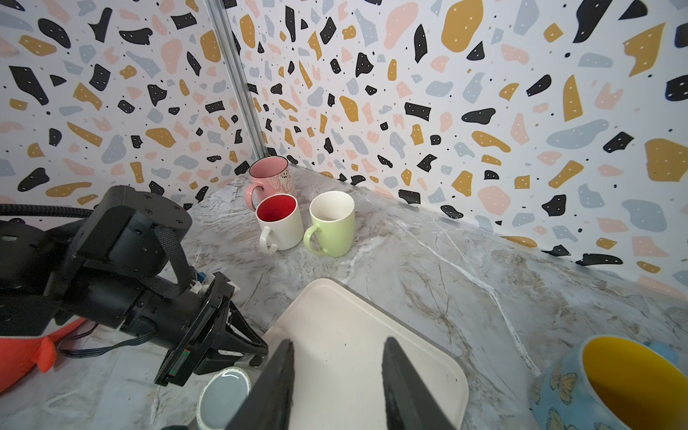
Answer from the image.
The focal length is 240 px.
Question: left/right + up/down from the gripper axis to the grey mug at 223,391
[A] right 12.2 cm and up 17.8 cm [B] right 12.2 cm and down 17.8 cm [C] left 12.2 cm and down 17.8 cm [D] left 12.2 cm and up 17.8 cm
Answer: C

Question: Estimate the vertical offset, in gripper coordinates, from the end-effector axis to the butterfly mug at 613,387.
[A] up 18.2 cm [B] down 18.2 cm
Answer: B

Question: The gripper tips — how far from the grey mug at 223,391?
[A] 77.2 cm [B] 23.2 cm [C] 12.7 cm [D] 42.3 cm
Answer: B

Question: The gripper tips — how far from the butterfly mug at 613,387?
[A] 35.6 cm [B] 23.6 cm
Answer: A

